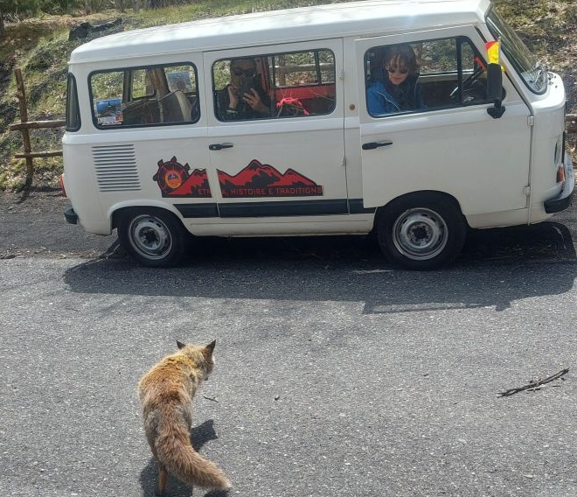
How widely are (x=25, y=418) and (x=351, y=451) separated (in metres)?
2.36

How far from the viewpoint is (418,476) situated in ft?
14.0

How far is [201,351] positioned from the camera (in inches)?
202

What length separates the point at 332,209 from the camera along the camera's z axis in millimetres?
7280

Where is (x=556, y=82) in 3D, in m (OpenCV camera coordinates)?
(2.65, -1.64, 7.59)

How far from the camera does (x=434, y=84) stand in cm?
687

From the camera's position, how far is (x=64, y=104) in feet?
51.6

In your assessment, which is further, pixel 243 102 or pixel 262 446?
pixel 243 102

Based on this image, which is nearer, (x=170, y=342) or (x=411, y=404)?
(x=411, y=404)

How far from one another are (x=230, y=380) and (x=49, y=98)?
12.1 metres

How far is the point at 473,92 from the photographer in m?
6.72

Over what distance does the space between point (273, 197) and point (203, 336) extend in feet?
5.48

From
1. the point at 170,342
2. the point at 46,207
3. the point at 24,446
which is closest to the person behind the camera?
the point at 24,446

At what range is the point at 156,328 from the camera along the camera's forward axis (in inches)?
262

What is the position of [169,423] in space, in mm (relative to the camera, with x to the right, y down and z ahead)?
(-652, 952, 4206)

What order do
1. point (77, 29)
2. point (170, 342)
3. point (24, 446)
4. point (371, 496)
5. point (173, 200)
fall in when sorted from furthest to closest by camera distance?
point (77, 29)
point (173, 200)
point (170, 342)
point (24, 446)
point (371, 496)

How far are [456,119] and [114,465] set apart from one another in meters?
4.04

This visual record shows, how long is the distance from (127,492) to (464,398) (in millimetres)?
2211

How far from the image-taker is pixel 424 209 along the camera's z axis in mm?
7081

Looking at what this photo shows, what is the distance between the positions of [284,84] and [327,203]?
1.19 metres

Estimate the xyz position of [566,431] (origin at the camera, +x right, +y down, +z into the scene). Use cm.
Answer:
(164, 108, 456)

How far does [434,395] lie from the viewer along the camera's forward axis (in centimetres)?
512

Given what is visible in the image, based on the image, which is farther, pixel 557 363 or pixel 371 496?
pixel 557 363
